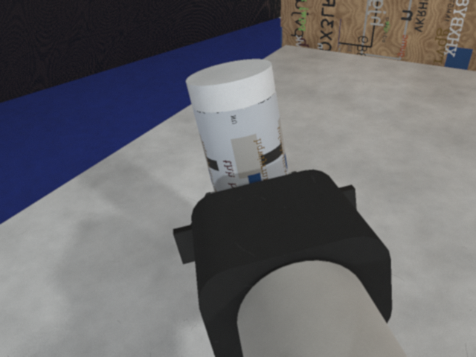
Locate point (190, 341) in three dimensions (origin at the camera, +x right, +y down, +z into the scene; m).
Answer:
(-0.034, 0.115, 0.287)

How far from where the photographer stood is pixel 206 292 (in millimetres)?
156

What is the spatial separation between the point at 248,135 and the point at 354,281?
104mm

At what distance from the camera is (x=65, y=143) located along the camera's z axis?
7.638 feet

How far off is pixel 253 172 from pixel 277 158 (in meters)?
0.018

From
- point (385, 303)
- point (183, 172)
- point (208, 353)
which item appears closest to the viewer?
point (385, 303)

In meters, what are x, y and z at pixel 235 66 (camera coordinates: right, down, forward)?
(-0.002, -0.066, 0.241)

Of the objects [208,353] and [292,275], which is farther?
[208,353]

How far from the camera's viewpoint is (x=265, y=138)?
0.756 ft

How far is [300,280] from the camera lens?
0.472 feet

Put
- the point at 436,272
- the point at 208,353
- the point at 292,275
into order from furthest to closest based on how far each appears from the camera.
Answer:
1. the point at 436,272
2. the point at 208,353
3. the point at 292,275

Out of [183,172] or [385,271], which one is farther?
[183,172]

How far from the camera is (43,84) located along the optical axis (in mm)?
2992

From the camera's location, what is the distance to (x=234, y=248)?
0.536 feet

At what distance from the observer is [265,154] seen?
23.3 cm

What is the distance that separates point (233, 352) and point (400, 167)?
34.2 centimetres

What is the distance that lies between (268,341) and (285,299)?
1.5 cm

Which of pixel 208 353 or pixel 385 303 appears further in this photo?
pixel 208 353

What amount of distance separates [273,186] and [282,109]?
0.397 m

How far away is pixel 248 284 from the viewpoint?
157mm

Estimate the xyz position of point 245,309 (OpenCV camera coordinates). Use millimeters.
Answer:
(3, 49, 152)

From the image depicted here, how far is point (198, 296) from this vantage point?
0.157m

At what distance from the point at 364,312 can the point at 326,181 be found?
0.258 ft
